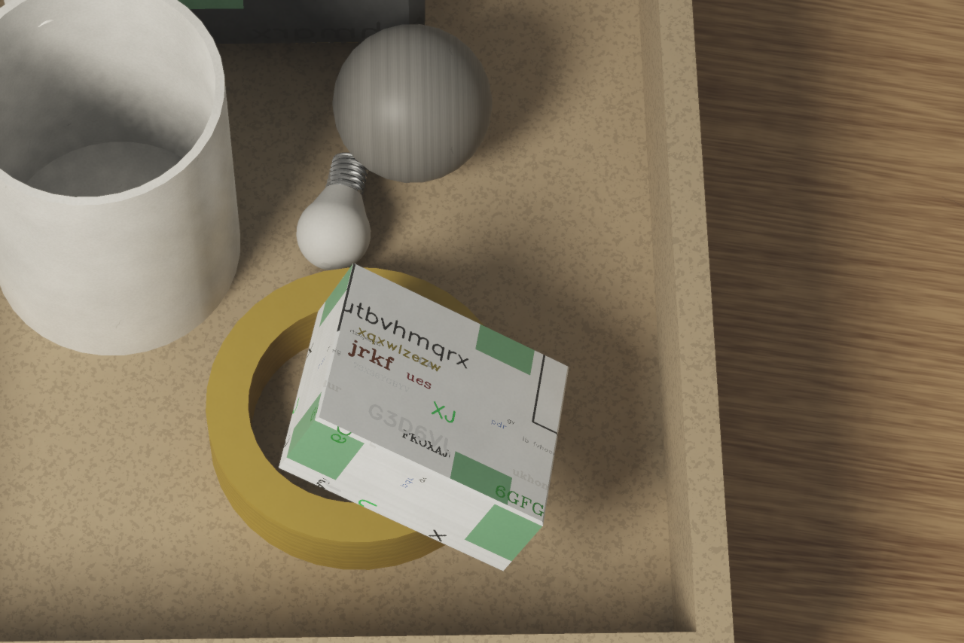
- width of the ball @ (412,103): 5.6 cm
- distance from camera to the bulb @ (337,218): 108.4 cm
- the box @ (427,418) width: 8.8 cm
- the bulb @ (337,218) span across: 2.2 cm
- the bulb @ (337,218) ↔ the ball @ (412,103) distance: 5.1 cm
